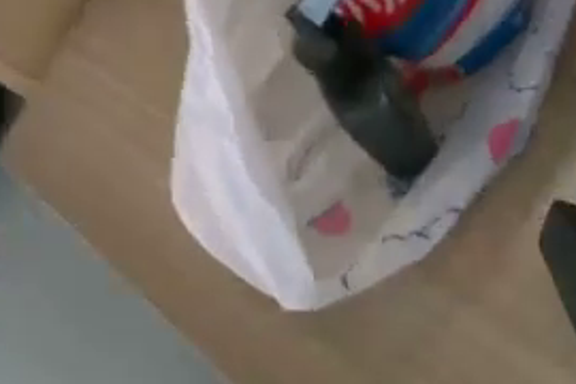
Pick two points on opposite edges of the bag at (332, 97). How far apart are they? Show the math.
Real size ~ 20.9 cm
Endpoints: (182, 97), (540, 97)
Size in pixels = 540 - 182 = 358 px
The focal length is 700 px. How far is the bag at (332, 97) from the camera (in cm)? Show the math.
Distance = focal length * real size / size in pixels = 700 * 20.9 / 358 = 40.9 cm
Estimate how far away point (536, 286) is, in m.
0.396
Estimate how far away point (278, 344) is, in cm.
47.9
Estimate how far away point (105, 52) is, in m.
0.663
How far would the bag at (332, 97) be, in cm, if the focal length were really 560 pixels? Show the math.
Distance = focal length * real size / size in pixels = 560 * 20.9 / 358 = 32.7 cm
